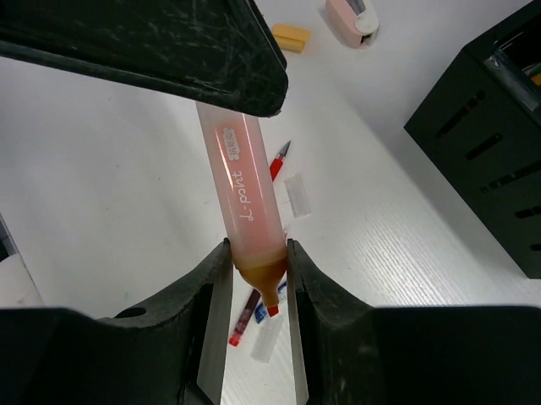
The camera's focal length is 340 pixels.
How far is it from pixel (x=144, y=235) over to pixel (x=244, y=220)? Answer in a sentence. -> In the real scene, pixel (x=144, y=235) and pixel (x=244, y=220) are separated by 23.5 centimeters, point to point.
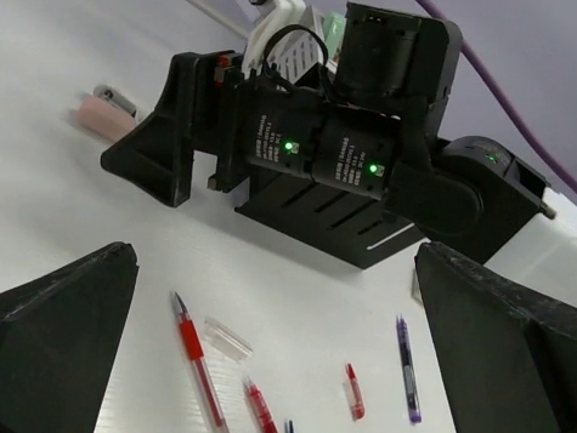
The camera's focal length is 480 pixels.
How far is it from pixel (x=463, y=301) over to pixel (x=9, y=417)? Answer in a sentence. -> In the real scene, pixel (x=463, y=301) and pixel (x=9, y=417) are separated by 9.7 centimeters, point to point.
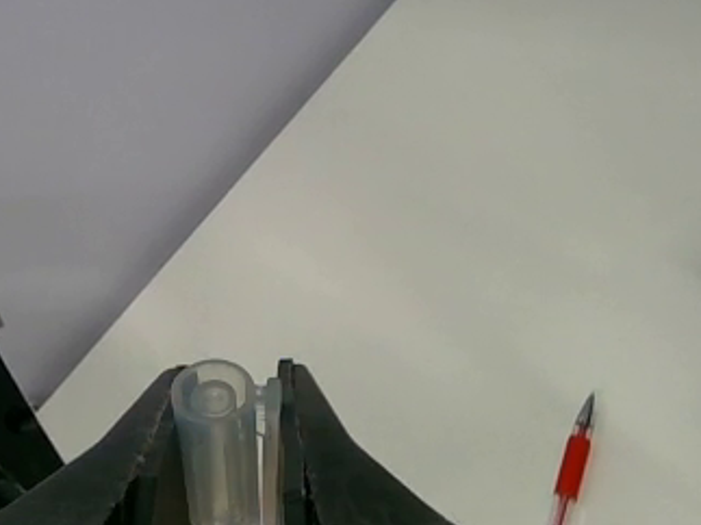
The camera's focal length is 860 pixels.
How far is it from pixel (x=465, y=450) over to pixel (x=495, y=126)? Answer in a sentence. -> In the real scene, pixel (x=465, y=450) and pixel (x=495, y=126) are separated by 23.7 centimeters, point to point.
